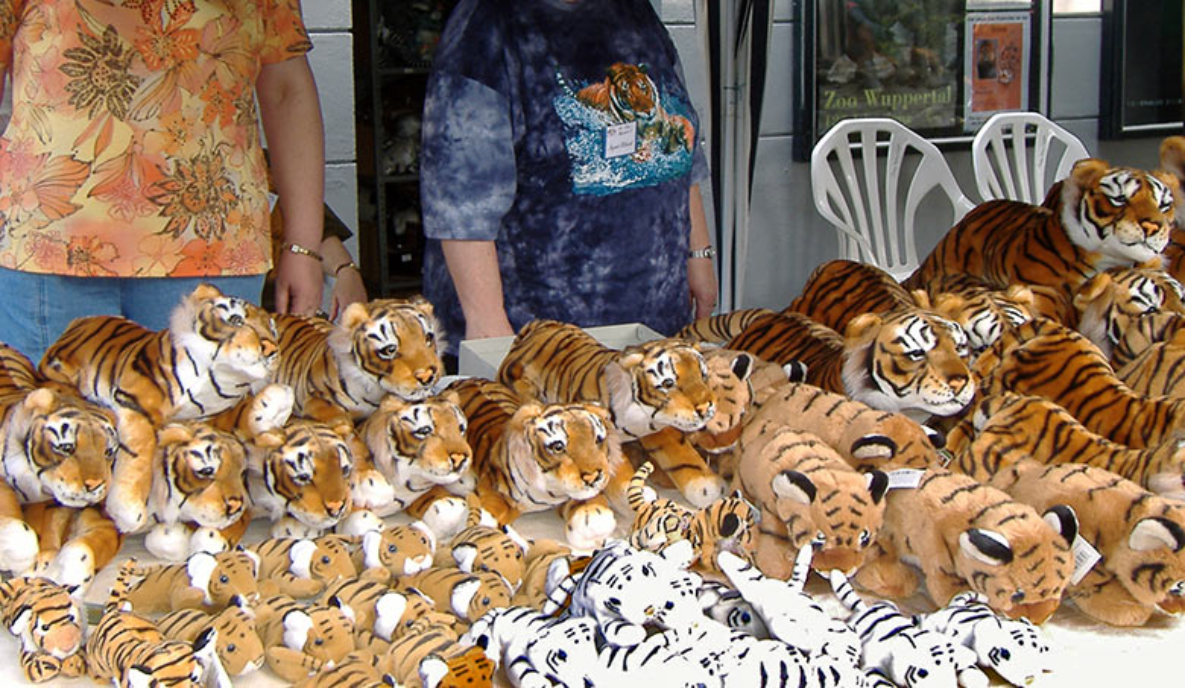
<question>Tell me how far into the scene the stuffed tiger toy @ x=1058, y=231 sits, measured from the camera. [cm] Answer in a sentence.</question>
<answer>The distance from the camera to the stuffed tiger toy @ x=1058, y=231 is 264.5 cm.</answer>
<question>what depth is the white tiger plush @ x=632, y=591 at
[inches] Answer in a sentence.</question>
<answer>Relative to the camera, the white tiger plush @ x=632, y=591 sits at a depth of 74.3 in.</answer>
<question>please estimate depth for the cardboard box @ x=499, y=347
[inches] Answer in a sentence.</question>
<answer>Measured from the camera, the cardboard box @ x=499, y=347 is 109.1 in away.</answer>
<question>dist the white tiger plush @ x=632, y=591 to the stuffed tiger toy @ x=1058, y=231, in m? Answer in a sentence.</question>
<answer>A straight line from the white tiger plush @ x=632, y=591 to the stuffed tiger toy @ x=1058, y=231 would be 1.082 m long.</answer>
